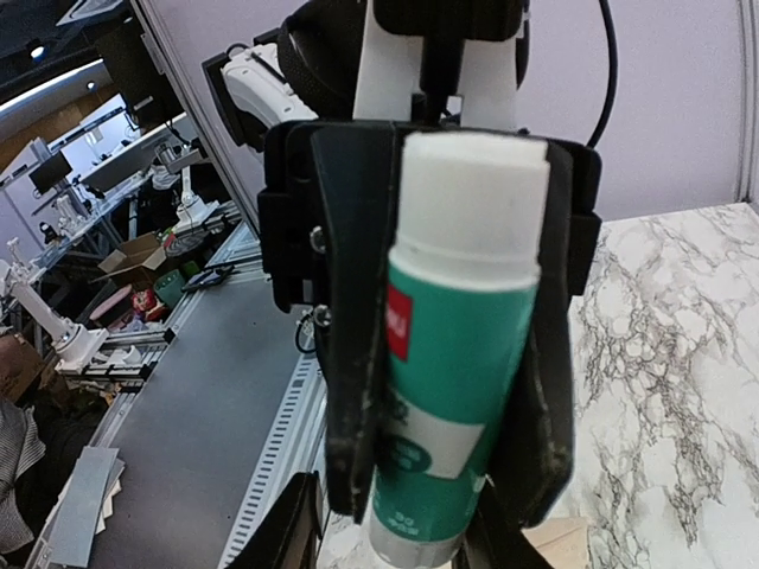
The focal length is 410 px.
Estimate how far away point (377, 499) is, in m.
0.063
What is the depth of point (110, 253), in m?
3.079
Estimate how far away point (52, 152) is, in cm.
269.6
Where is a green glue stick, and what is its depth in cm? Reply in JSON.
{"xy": [465, 269], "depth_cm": 4.4}
